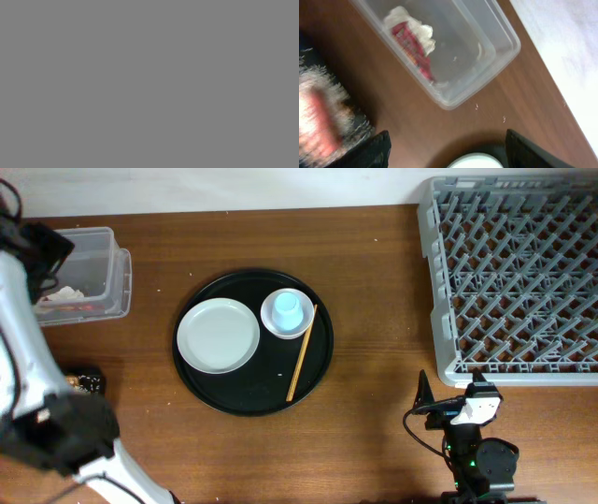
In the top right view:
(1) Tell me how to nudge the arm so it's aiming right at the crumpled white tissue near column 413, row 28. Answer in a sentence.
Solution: The offset is 7.6 cm left and 3.8 cm up.
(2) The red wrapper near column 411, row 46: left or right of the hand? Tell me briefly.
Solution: Looks like left.
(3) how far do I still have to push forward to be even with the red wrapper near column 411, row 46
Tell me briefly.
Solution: About 26.3 cm along the axis.
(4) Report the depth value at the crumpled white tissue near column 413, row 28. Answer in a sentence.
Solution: I'd say 32.5 cm.
